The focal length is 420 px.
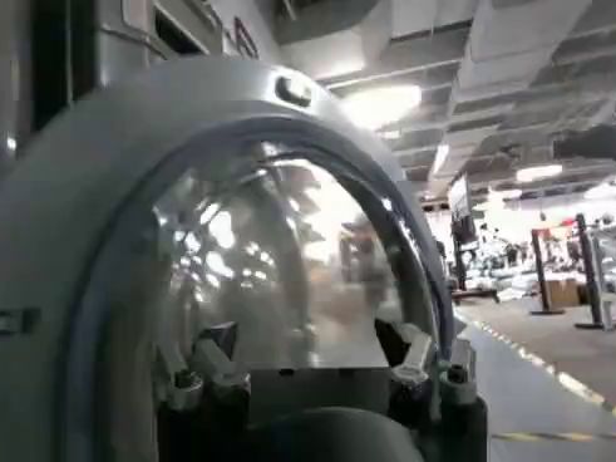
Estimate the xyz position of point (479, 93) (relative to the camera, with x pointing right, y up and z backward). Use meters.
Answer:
(2.694, 2.158, -6.620)

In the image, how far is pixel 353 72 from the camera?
610.2 cm

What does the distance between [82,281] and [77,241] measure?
0.021 m

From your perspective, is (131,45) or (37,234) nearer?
(37,234)

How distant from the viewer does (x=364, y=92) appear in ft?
22.175

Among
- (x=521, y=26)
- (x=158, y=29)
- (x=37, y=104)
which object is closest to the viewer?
(x=37, y=104)

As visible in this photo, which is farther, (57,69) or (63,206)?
(57,69)

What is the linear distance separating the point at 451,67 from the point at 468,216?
7.610 feet

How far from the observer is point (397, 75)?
6555mm

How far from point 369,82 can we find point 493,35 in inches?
78.97

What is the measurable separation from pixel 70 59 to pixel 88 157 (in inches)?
8.29

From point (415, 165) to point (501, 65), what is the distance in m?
2.761

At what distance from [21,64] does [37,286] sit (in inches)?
8.25

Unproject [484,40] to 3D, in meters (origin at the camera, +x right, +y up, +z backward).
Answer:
(2.140, 2.305, -5.108)

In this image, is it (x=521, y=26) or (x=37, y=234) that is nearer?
(x=37, y=234)

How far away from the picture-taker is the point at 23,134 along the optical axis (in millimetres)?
304

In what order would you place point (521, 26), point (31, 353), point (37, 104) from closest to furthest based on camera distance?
point (31, 353)
point (37, 104)
point (521, 26)

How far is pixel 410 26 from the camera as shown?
5476 millimetres

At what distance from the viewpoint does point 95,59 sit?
38.7 centimetres

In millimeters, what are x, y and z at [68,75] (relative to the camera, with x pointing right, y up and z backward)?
(-217, 140, -365)

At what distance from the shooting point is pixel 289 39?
16.540 ft

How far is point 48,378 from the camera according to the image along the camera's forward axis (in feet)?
0.624

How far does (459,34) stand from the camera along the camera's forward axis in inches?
230.91
